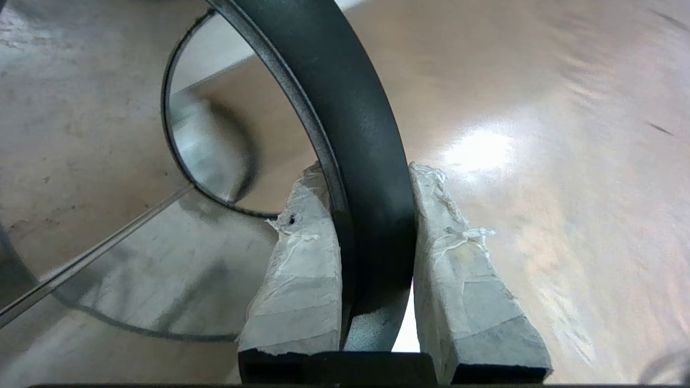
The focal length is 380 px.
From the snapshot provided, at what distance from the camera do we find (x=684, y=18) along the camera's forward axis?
2.956 ft

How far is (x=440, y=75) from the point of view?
830 millimetres

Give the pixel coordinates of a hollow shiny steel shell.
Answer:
(53, 130)

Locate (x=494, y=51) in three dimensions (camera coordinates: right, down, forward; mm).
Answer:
(332, -318, 841)

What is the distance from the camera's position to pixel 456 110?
0.843m

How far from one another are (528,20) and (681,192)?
593 mm

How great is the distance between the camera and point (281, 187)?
0.805 m

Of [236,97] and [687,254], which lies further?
[687,254]

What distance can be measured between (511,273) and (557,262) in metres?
0.124

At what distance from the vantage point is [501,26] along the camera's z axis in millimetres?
838

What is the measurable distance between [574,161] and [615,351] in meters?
0.526

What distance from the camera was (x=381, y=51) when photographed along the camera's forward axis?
31.84 inches

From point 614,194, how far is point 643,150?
0.420ft

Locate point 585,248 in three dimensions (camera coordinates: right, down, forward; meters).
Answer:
(0.600, 0.137, 0.938)

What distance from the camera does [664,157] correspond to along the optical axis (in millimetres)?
936

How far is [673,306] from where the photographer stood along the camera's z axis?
99.4 centimetres
